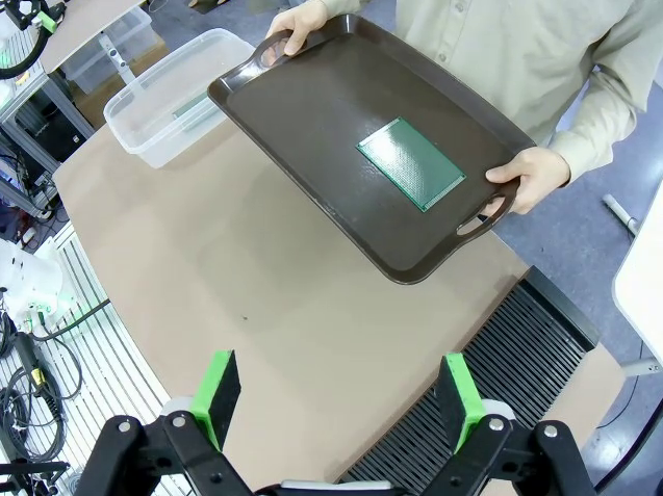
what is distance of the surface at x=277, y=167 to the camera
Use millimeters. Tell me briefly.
Depth: 688 mm.
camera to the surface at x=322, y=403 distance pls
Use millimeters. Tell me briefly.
538 mm or so.
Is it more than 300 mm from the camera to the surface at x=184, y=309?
yes
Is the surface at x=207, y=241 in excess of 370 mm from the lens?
yes
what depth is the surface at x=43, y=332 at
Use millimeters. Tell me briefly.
Looks like 690 mm.
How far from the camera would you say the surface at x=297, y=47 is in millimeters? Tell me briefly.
Depth: 528 mm.
